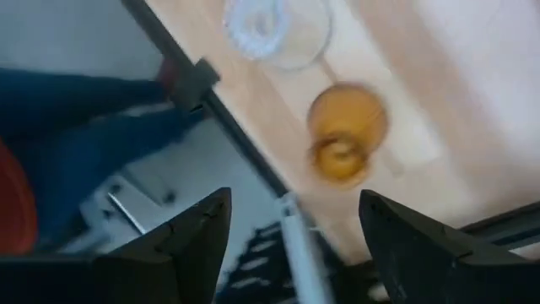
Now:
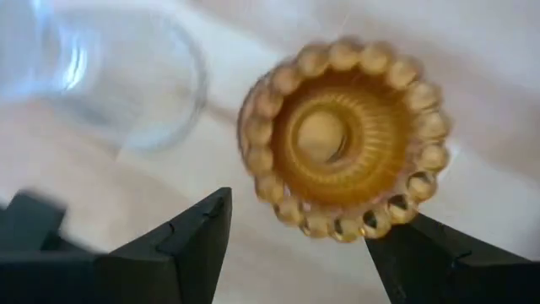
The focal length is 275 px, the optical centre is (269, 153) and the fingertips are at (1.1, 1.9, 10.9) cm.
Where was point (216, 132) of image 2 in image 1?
[318, 76]
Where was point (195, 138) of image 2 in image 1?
[305, 74]
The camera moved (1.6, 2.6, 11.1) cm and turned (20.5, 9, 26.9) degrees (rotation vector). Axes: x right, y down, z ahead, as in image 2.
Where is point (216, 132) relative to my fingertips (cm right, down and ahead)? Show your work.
In image 1: (318, 76)
Lens distortion: small
Without the rotation = (318, 76) rotated by (-20.5, -9, -26.9) degrees = (258, 170)
Disparity in x = 258 - 216 = 42 px
Pixels from centre = 258 - 269 = -11 px
Depth = (focal length × move right - pixels from centre × move ahead) / disparity = (275 × 1.6 - (-11) × 11.1) / 42 = (440 - (-122.1)) / 42 = 562.1 / 42 = 13.4 cm
Right of the camera = (x - centre x) × depth / focal length = (216 - 269) × 13.4 / 275 = -2.6 cm
Down from the camera = (y - centre y) × depth / focal length = (132 - 153) × 13.4 / 275 = -1.0 cm
Offset = (right, down, depth) - fingertips = (-2.6, -1.0, 13.4) - (1.1, 1.9, 10.9) = (-3.7, -2.9, 2.5) cm
If I closed now, would that point be between the fingertips? no
